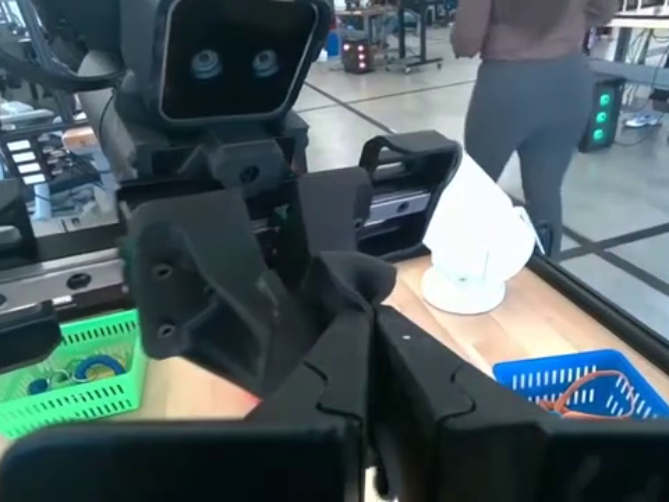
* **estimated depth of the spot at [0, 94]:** 177.7 centimetres.
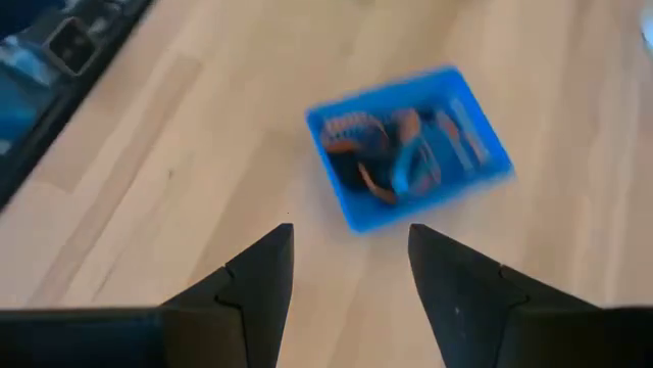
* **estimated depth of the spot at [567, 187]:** 34.1 centimetres.
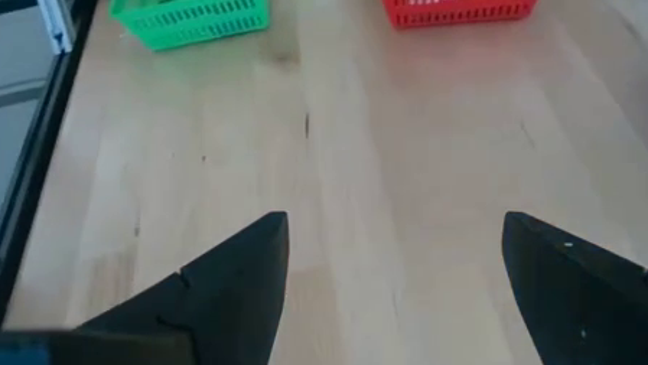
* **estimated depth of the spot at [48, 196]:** 40.6 centimetres.
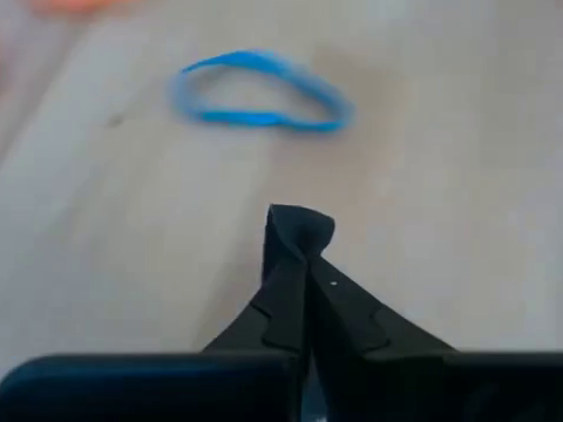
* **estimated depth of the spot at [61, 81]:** 15.5 centimetres.
